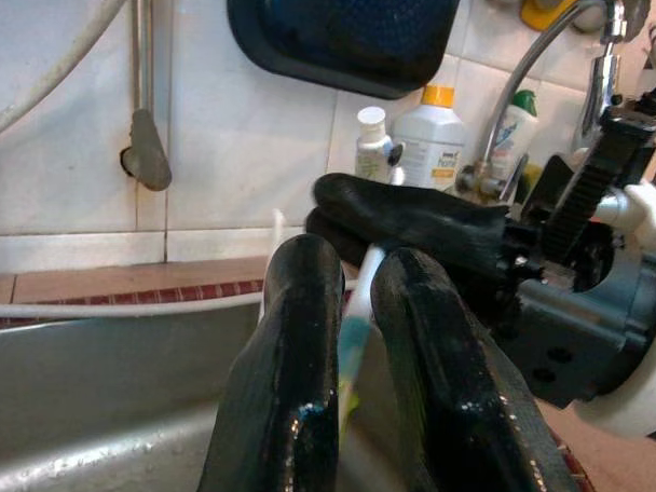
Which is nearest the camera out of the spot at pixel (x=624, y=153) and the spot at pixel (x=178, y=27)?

the spot at pixel (x=624, y=153)

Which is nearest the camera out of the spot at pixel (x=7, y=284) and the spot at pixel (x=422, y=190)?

the spot at pixel (x=422, y=190)

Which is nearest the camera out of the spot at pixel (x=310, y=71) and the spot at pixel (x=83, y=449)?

the spot at pixel (x=83, y=449)

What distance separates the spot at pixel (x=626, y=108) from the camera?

0.146 metres

